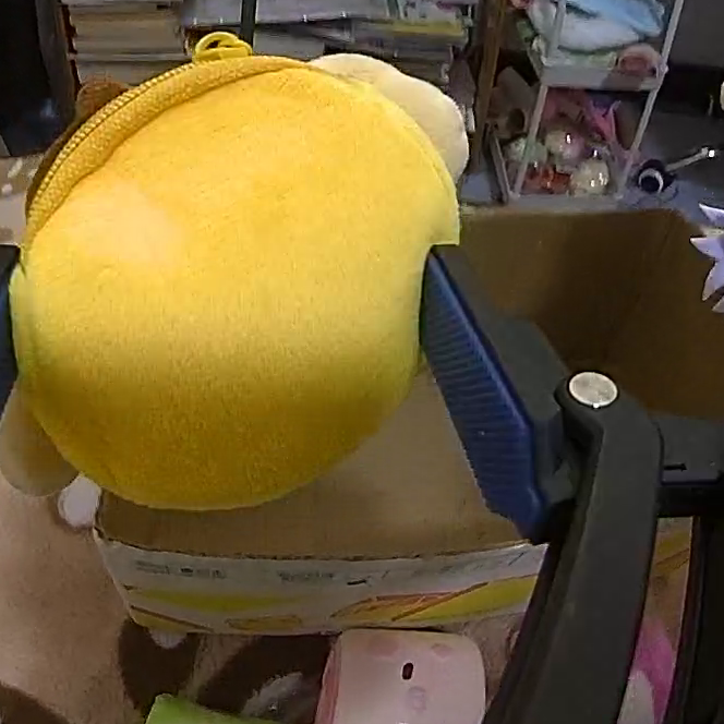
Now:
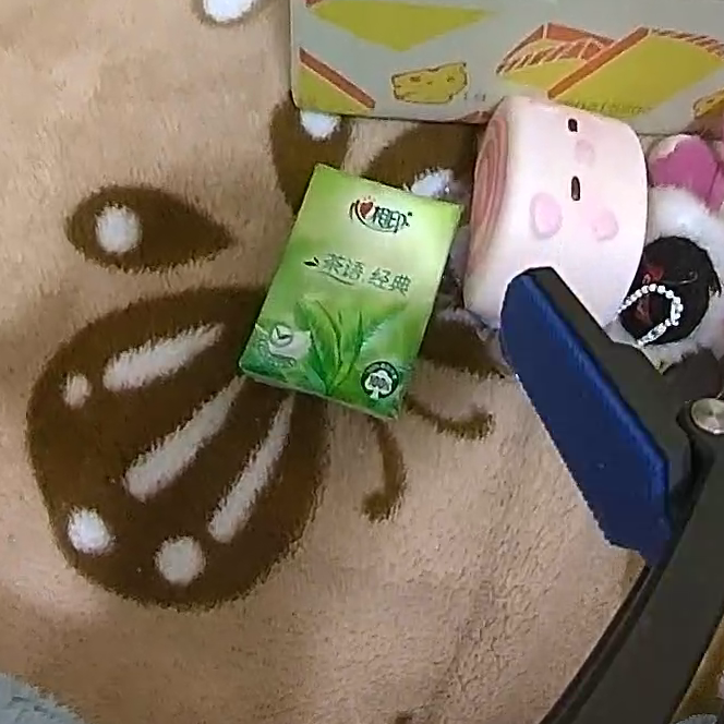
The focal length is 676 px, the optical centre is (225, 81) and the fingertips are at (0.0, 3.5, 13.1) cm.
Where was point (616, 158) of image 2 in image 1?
[450, 697]
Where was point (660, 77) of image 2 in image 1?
[512, 594]
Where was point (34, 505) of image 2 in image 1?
out of view
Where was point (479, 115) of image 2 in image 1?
[324, 633]
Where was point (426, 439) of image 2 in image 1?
out of view
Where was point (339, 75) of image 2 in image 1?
[172, 618]
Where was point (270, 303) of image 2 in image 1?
out of view
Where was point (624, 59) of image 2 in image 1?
[466, 596]
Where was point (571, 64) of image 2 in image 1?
[409, 606]
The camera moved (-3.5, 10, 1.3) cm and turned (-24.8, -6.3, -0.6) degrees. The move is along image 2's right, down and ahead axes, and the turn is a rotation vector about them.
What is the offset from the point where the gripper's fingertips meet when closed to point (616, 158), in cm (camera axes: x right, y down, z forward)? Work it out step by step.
Same point in image 1: (450, 697)
Lens distortion: too large to triangulate
Estimated depth: about 18.9 cm
Right of the camera: about 12.5 cm
Down from the camera: about 2.5 cm
From the fingertips = (right, down, depth) - fingertips = (12.5, 2.5, 18.9) - (0.0, 3.5, 13.1) = (12.5, -1.0, 5.8) cm
Between the fingers? no
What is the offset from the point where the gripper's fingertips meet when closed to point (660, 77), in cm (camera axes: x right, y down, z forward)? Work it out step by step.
Same point in image 1: (512, 594)
Lens distortion: too large to triangulate
Estimated depth: about 21.0 cm
Right of the camera: about 15.9 cm
Down from the camera: about -0.1 cm
From the fingertips = (right, down, depth) - fingertips = (15.9, -0.1, 21.0) - (0.0, 3.5, 13.1) = (15.9, -3.6, 7.9) cm
Between the fingers? no
